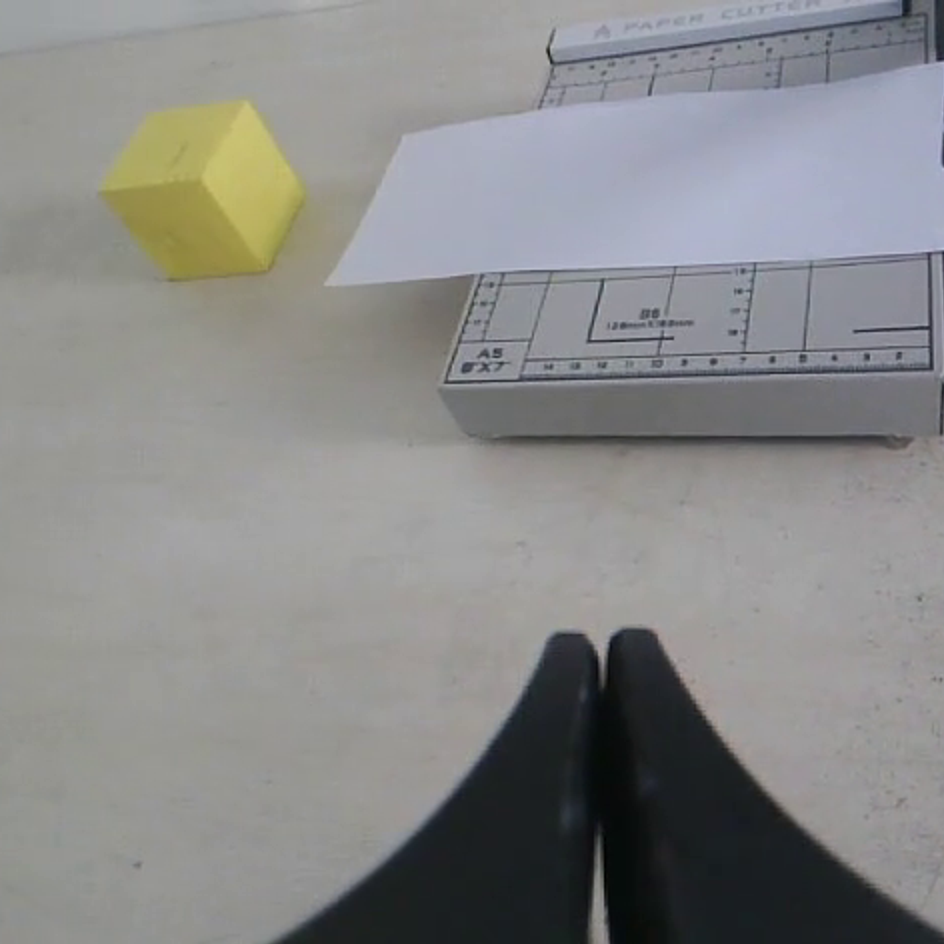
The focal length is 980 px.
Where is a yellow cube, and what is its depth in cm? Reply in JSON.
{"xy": [203, 189], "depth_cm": 45.8}
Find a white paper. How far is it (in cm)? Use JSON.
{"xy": [825, 171], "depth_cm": 38.1}
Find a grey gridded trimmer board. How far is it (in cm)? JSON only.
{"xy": [755, 349], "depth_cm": 33.6}
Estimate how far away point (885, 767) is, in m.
0.280
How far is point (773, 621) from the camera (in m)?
0.315
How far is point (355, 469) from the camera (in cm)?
40.3
